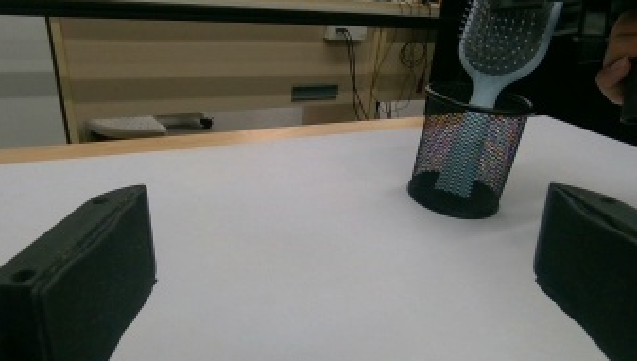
Q: Distance of pixel [276, 85] relative to pixel [450, 65] in metres? No need to be exact.
A: 0.6 metres.
Q: Distance of pixel [152, 106] relative to pixel [422, 165] in metres? No need to be exact.
A: 1.2 metres.
Q: Distance of pixel [337, 68] relative to pixel [244, 19] in metres? No need to be exact.
A: 0.6 metres.
Q: Is the distance from the camera to pixel [276, 85] greater than the distance to pixel [422, 165]? Write 1 for yes and 0 for no.
A: 1
Q: Tell me how far into the scene pixel [152, 106] sits, measured from the camera. Report lengths in metres. No need to be exact.
A: 1.4 metres.
Q: Determine whether pixel [244, 19] is positioned at a distance of less than 0.63 metres from the camera. Write 1 for yes and 0 for no.
A: 0
Q: How far off is pixel [450, 65] from whoever took this picture in metres? No need to be exact.
A: 1.5 metres.
